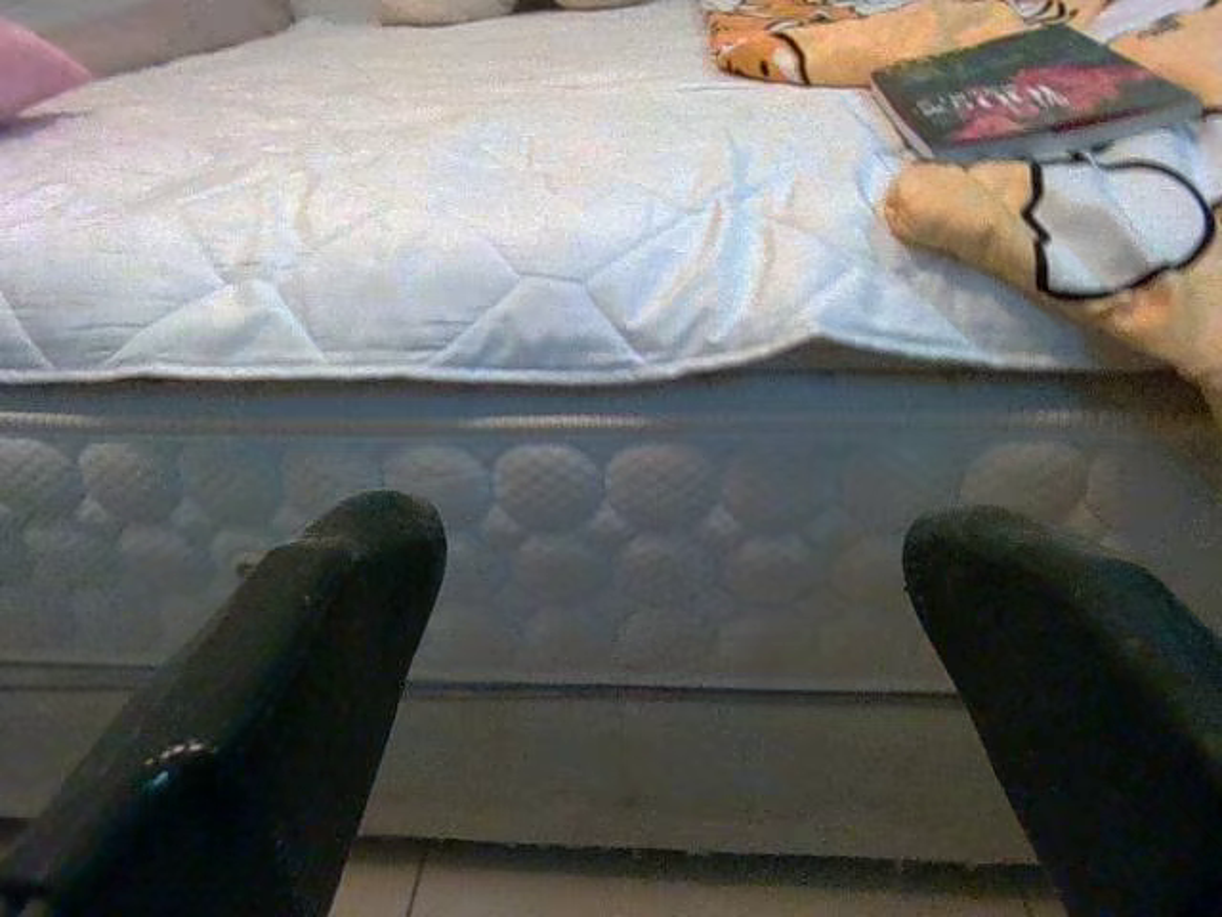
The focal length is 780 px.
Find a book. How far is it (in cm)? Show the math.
Pixel: (1041, 94)
Edge pixels: (900, 129), (1145, 68)
Apparent size = sqrt((1145 - 900)^2 + (129 - 68)^2) = 252 px
Physical size: about 14.4 cm
Distance from the camera = focal length * physical size / apparent size = 780 * 14.4 / 252 = 44.6 cm
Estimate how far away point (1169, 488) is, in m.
0.416
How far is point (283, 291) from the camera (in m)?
0.449
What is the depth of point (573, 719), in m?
0.569
